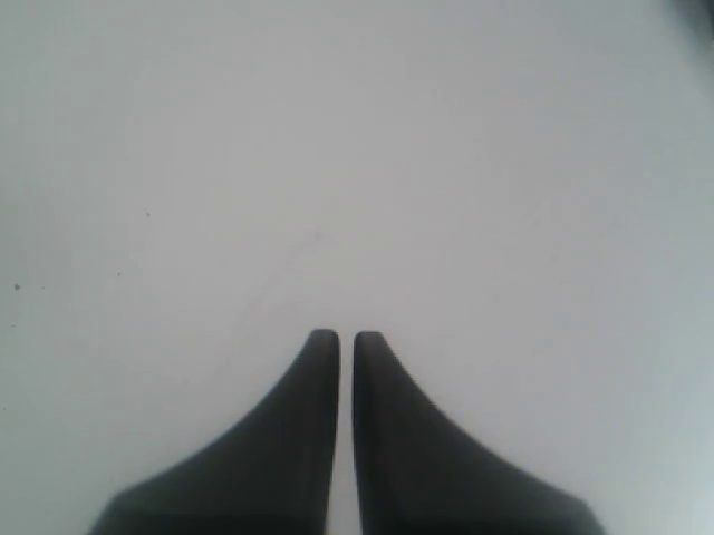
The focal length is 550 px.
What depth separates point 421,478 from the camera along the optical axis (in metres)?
0.06

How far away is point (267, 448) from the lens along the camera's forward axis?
0.07m

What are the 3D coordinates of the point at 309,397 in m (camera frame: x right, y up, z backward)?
(-0.007, -0.024, -0.085)

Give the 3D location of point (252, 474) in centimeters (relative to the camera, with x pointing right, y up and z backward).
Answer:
(-1.1, -2.6, -6.2)

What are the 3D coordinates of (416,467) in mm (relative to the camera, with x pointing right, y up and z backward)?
(7, -27, -65)

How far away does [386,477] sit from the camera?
0.206 ft

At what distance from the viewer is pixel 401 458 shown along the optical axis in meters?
0.07

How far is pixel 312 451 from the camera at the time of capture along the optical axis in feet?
0.23

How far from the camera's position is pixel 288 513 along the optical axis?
0.172 ft

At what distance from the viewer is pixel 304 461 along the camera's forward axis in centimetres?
6.6

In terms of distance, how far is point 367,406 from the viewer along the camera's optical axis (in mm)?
86

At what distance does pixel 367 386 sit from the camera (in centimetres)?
9.2

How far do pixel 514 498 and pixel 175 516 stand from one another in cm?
3.3
